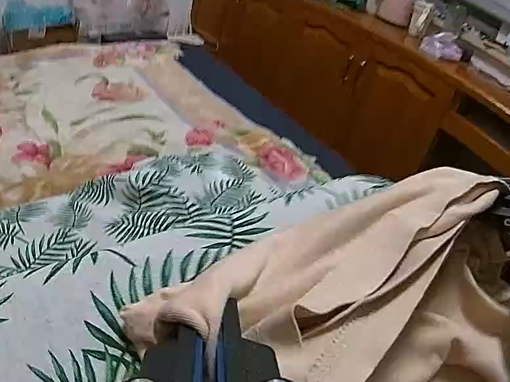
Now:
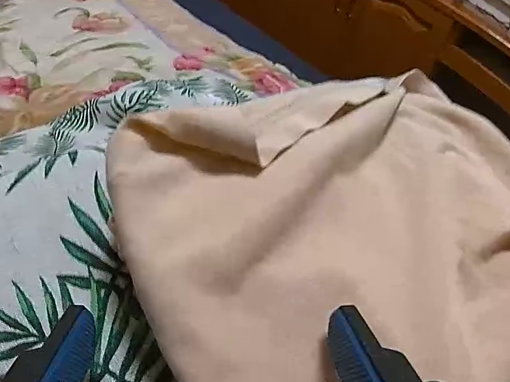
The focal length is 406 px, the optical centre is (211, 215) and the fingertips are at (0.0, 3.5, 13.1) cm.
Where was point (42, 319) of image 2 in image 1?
[70, 379]
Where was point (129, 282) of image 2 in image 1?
[136, 358]
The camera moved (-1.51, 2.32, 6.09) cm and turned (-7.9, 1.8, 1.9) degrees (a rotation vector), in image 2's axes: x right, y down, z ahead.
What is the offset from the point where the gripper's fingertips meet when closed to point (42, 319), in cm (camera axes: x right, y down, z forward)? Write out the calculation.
Match in image 1: (70, 379)
Lens distortion: too large to triangulate
Estimated depth: about 13.7 cm
Right of the camera: about -6.2 cm
Down from the camera: about 3.9 cm
Offset = (right, down, depth) - fingertips = (-6.2, 3.9, 13.7) - (0.0, 3.5, 13.1) = (-6.2, 0.4, 0.6) cm
If I closed now, would that point be between the fingertips? no
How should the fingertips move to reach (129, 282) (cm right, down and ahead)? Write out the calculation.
Match in image 1: (136, 358)
Lens distortion: too large to triangulate
Estimated depth: about 15.7 cm
Right of the camera = (x - centre x) * depth / focal length = (129 - 211) * 15.7 / 406 = -3.2 cm
Down from the camera = (y - centre y) * depth / focal length = (282 - 215) * 15.7 / 406 = 2.6 cm
Offset = (right, down, depth) - fingertips = (-3.2, 2.6, 15.7) - (0.0, 3.5, 13.1) = (-3.2, -0.9, 2.6) cm
If I closed now, would that point be between the fingertips? no
